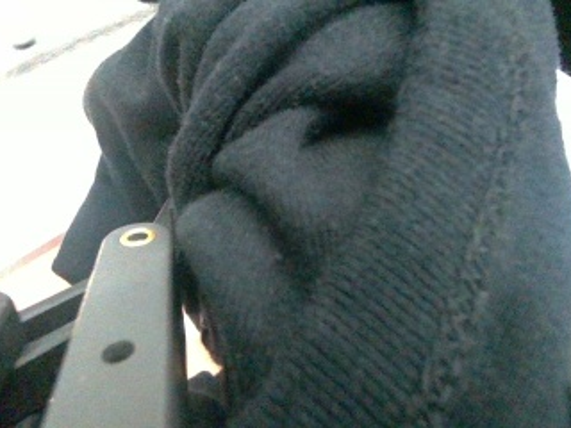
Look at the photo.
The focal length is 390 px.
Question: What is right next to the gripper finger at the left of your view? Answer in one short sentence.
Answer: A bunched-up piece of dark knit fabric is right next to the gripper finger.

Question: Determine the distance from the close knit cloth at [370, 222] to pixel [363, 184]. (Unit: m)
Answer: 0.008 metres

Question: What's the distance from my viewpoint to pixel [40, 316], in m?
Answer: 0.073 metres

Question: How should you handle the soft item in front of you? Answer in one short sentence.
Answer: Pinch a raised fold firmly and lift slowly so that it doesn't snag or slip.

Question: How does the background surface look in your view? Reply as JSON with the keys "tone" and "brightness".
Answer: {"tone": "whitish", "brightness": "bright"}

Question: The close knit cloth at [370, 222] — depth, in m?
Answer: 0.058 metres

